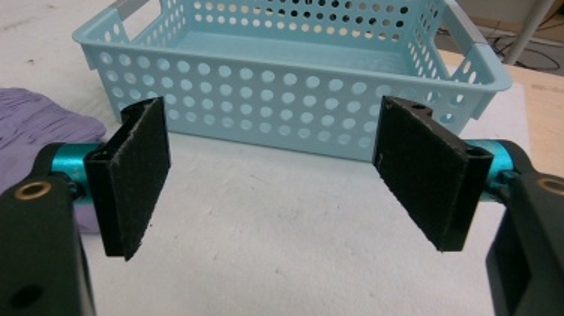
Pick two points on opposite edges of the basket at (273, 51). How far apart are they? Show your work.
Real size ≈ 28.4 cm
Edges: (82, 46), (511, 80)
Size in pixels = √((511 − 82)² + (80 − 46)²) = 430 px
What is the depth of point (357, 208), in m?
0.221
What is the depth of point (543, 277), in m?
0.054
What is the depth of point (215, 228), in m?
0.209
